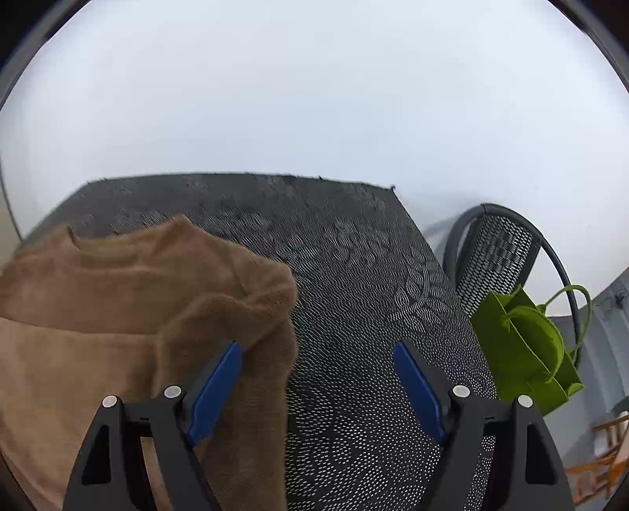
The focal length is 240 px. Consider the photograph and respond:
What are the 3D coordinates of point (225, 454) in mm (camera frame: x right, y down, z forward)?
(-52, 103, 103)

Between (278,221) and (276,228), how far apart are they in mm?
16

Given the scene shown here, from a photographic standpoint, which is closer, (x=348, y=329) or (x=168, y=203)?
(x=348, y=329)

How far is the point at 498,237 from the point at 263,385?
2.166 ft

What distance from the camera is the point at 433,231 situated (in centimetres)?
57.7

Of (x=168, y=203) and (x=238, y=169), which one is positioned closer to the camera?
(x=168, y=203)

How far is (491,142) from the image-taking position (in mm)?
420

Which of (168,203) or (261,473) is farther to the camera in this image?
(168,203)

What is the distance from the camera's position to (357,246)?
299 millimetres

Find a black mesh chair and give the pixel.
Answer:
(495, 251)

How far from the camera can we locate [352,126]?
418mm

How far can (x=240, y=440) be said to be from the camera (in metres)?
0.112

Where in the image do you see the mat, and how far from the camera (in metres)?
(354,275), 0.256 metres

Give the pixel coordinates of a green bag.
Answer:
[527, 349]

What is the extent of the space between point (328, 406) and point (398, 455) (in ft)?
0.209

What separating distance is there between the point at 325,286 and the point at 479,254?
0.520m

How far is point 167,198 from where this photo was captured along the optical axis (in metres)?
0.343

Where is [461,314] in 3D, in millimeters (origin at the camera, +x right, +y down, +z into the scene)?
(165, 45, 238)

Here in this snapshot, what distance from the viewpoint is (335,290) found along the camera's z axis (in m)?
0.236

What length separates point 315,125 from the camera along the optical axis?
1.371ft
